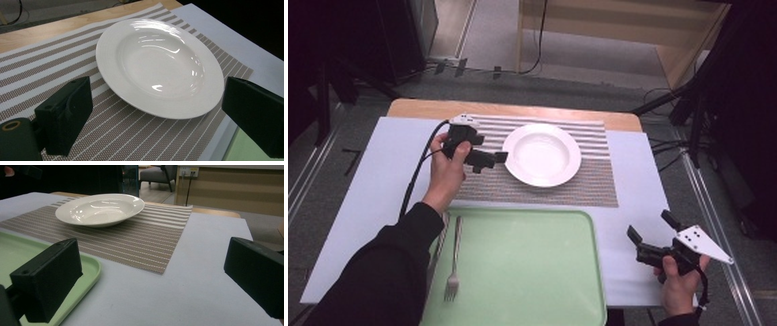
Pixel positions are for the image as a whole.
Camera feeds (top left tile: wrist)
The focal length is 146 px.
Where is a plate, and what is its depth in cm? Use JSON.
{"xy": [161, 63], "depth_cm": 27.0}
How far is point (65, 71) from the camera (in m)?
0.219
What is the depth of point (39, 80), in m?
0.201
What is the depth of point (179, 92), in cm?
23.1
